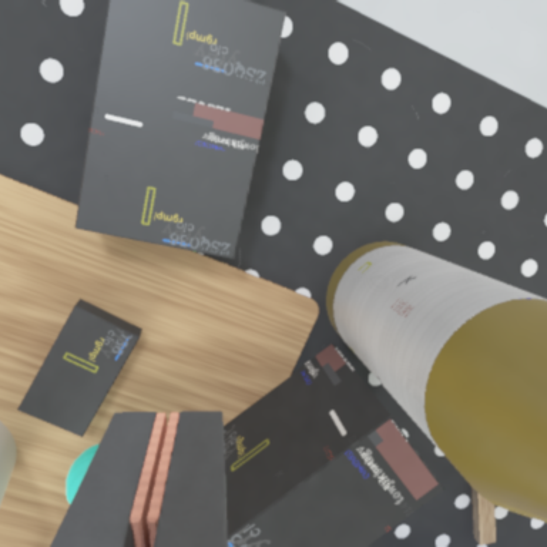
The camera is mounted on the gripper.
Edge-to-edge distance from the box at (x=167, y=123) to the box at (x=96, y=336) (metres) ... 0.043
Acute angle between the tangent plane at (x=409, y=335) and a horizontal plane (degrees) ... 90
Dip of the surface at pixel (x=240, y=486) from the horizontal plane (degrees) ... 90
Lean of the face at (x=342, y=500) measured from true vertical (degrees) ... 90
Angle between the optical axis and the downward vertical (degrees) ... 16
